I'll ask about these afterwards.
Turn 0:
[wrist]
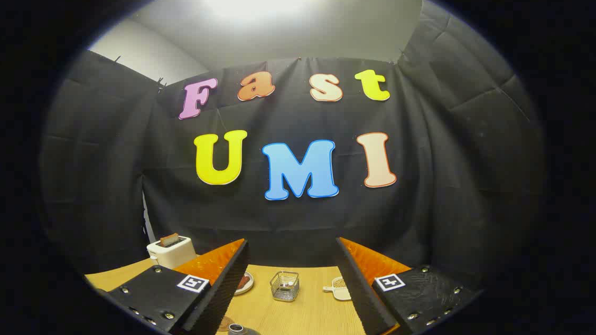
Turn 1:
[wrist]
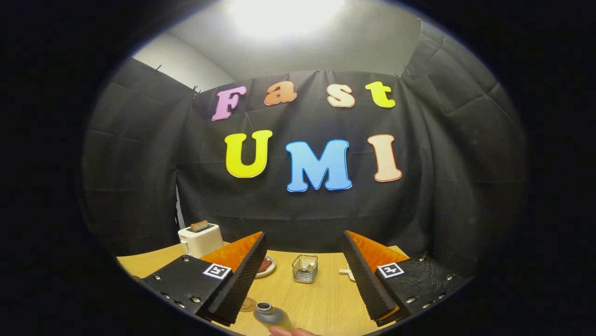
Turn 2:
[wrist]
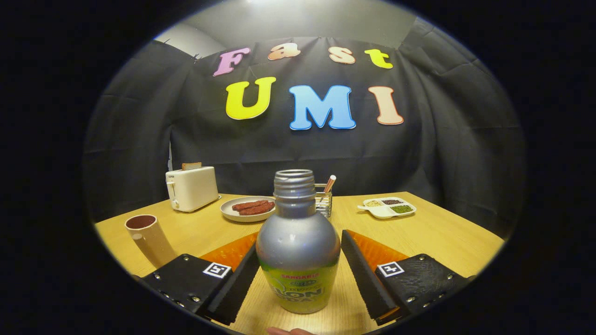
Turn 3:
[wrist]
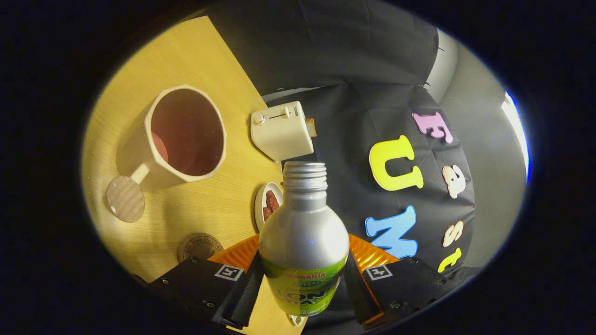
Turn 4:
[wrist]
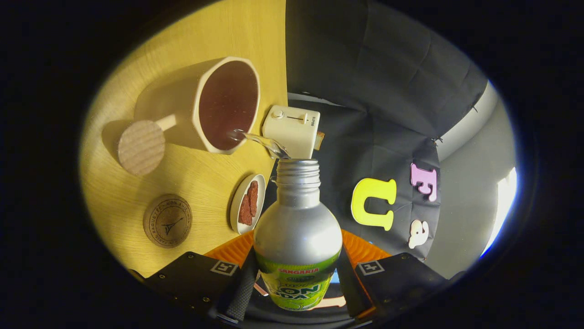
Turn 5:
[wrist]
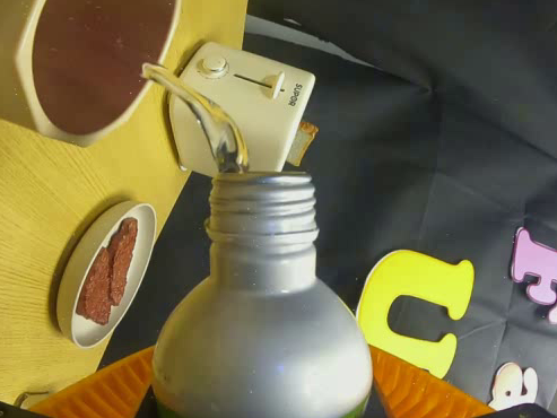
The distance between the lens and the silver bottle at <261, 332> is 8.8 cm.
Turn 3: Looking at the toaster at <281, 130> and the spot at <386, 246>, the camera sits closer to the toaster at <281, 130>.
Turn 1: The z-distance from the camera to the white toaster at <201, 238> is 47.5 cm.
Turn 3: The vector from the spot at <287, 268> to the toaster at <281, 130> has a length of 35.4 cm.
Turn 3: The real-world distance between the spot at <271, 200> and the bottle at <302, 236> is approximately 27.4 cm.
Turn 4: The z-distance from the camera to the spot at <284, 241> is 8.3 cm.
